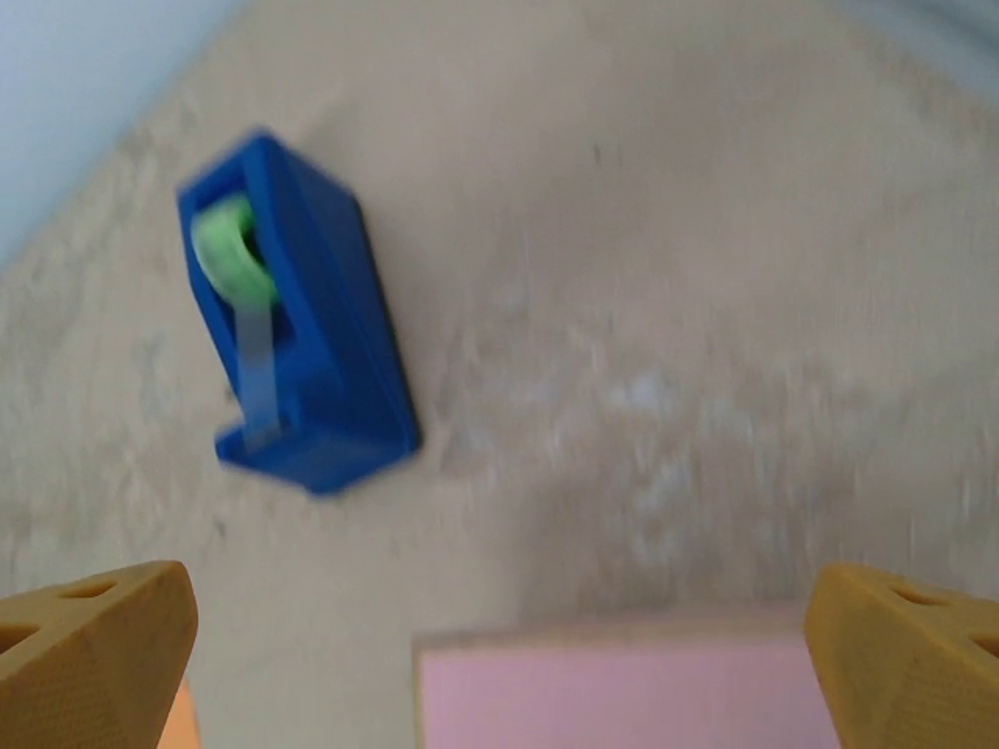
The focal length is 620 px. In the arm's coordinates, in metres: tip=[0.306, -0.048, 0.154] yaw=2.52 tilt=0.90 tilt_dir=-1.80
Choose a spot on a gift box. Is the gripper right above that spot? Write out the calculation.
Gift box: pixel (625, 687)
Going straight down, the gripper lands at: (677, 590)
Gap right in the image ≈ -0.001 m
Gap up in the image ≈ -0.021 m
Image right, in the arm's axes = (cos(yaw), sin(yaw)) = (cos(2.52), sin(2.52)) = (-0.813, 0.582)
Image up, in the arm's axes = (-sin(yaw), cos(yaw)) = (-0.582, -0.813)
Move = gap right · image right + gap up · image up = -0.001 · (-0.813, 0.582) + (-0.021) · (-0.582, -0.813) = (0.013, 0.016) m
New position = tip + move = (0.306, -0.048) + (0.013, 0.016) = (0.319, -0.032) m
Length of the move = √(0.013² + 0.016²) = 0.021 m
Lined up (within 0.02 m)? 0.021 ≥ 0.02, so no
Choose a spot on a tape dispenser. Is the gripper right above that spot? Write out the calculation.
Tape dispenser: pixel (298, 320)
Going straight down, the gripper lands at: (677, 590)
Gap right in the image ≈ -0.127 m
Gap up in the image ≈ 0.102 m
Image right, in the arm's axes = (cos(yaw), sin(yaw)) = (cos(2.52), sin(2.52)) = (-0.813, 0.582)
Image up, in the arm's axes = (-sin(yaw), cos(yaw)) = (-0.582, -0.813)
Move = gap right · image right + gap up · image up = -0.127 · (-0.813, 0.582) + 0.102 · (-0.582, -0.813) = (0.044, -0.157) m
New position = tip + move = (0.306, -0.048) + (0.044, -0.157) = (0.350, -0.205) m
Length of the move = √(0.044² + (-0.157)²) = 0.163 m
Lined up (within 0.02 m)? 0.163 ≥ 0.02, so no
